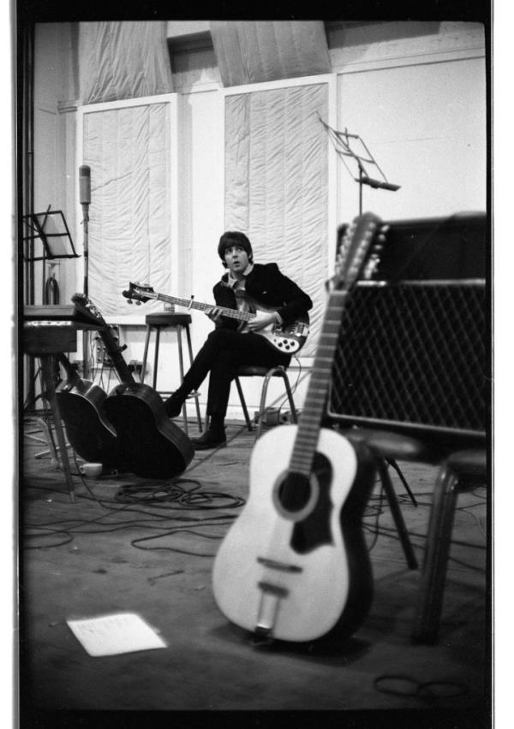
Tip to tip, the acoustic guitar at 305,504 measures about 1.05 metres.
